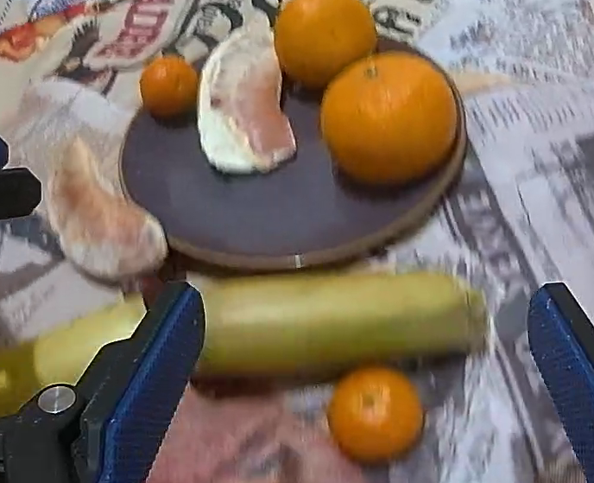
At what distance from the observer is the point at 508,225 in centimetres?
24.1

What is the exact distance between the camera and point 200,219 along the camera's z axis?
271mm

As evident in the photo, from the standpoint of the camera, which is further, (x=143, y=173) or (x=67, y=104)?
(x=67, y=104)

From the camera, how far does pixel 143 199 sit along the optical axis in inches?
10.82

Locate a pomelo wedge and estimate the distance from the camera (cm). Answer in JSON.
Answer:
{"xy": [244, 113], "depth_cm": 29.7}

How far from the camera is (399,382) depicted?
0.604ft

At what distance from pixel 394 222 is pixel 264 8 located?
0.909 feet

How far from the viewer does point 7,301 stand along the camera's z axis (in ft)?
0.834

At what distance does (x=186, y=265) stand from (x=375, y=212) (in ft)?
0.314

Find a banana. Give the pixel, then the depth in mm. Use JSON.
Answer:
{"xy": [326, 324], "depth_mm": 190}

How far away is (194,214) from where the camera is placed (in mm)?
275

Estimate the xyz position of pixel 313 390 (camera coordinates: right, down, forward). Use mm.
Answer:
(6, 60, 208)

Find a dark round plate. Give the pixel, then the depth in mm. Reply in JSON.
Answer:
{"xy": [240, 209], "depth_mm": 276}

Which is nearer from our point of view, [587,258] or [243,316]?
[243,316]

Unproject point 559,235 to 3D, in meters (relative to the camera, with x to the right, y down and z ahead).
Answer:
(0.122, 0.000, 0.231)

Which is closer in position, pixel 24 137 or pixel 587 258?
pixel 587 258

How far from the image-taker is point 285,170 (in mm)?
289

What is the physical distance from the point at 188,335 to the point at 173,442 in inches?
4.35

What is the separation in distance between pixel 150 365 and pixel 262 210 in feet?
0.612

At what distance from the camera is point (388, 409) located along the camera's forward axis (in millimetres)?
176
